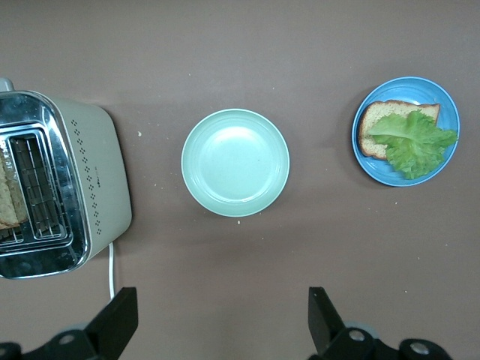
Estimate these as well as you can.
Measuring how far the toaster at [62, 161] is from the bread at [379, 109], with the tape's end hooked on the bread at [379, 109], which way does the tape run across the photo: left or right? Answer: left
If the bread at [379, 109] were moved slightly rightward in the frame, would it get farther from the toaster at [62, 161] in the image? Answer: yes
